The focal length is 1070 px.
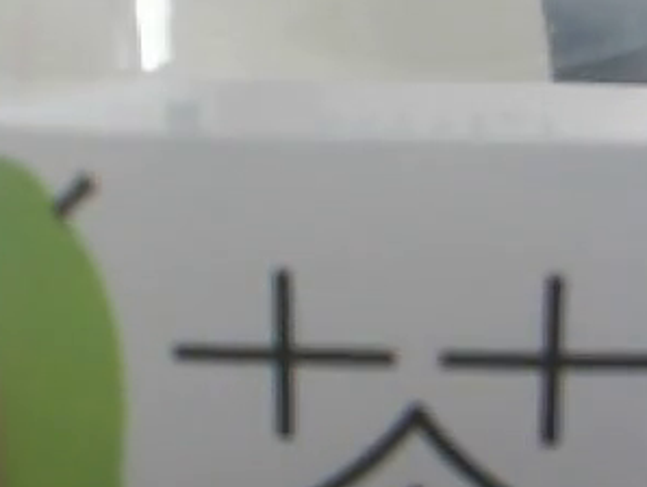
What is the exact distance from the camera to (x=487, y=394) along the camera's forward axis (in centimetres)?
6.6

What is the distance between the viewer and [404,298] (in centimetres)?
6.6

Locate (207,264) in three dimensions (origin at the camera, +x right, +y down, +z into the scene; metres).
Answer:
(-0.007, 0.001, 0.067)

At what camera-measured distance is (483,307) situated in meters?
0.066

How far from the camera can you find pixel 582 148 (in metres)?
0.065

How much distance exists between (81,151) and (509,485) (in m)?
0.034

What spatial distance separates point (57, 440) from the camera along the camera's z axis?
0.233 ft

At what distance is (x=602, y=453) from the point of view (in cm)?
6.6

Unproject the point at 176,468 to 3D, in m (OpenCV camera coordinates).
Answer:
(-0.009, 0.014, 0.069)

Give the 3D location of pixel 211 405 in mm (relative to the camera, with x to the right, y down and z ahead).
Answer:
(-7, 10, 68)

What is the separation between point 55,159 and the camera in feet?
0.224

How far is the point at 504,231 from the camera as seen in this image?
65mm

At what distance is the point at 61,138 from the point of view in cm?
6.8

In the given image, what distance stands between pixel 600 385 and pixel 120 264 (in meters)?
0.031

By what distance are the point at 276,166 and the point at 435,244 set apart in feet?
0.036

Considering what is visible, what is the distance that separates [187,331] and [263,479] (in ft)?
0.035
